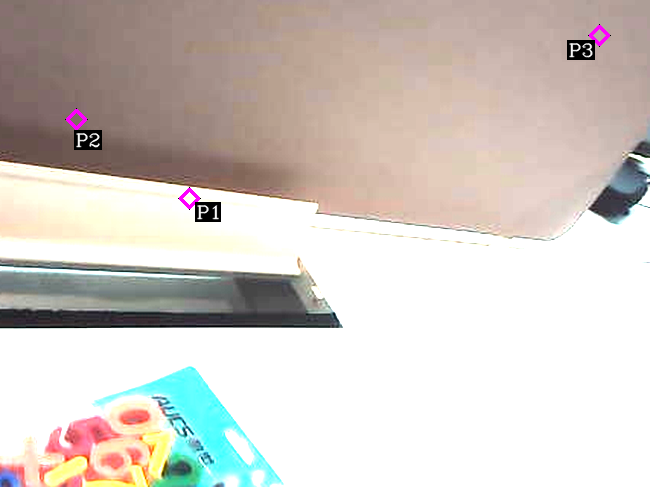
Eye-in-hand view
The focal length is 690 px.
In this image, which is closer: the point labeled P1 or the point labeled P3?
the point labeled P1

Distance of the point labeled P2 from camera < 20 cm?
no

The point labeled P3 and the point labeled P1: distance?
41.6 cm

